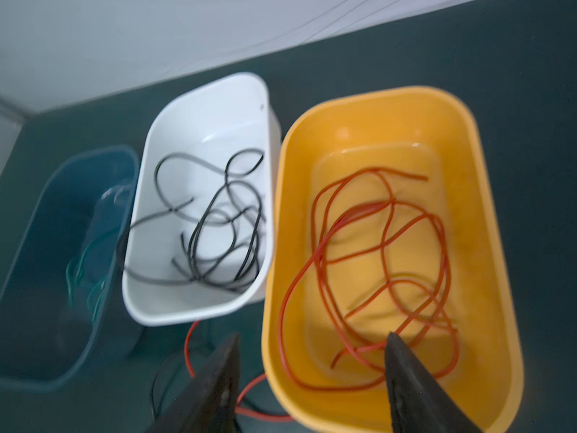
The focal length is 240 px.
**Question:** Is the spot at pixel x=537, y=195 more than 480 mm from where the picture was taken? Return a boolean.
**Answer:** false

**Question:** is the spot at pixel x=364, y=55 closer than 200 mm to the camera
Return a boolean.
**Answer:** false

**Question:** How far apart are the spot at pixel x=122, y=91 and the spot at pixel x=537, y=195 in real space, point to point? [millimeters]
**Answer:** 669

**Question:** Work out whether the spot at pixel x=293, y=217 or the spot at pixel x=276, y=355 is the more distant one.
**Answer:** spot at pixel x=293, y=217

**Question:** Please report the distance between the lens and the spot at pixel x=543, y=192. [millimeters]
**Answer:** 194

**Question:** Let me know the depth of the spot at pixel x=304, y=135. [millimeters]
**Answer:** 247

